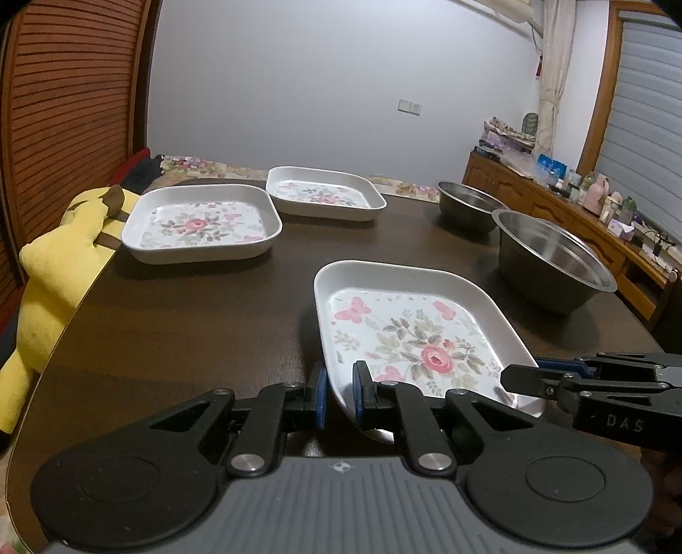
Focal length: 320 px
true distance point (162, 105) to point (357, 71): 4.5 ft
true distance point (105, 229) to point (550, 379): 2.0 ft
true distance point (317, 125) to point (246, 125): 1.6 ft
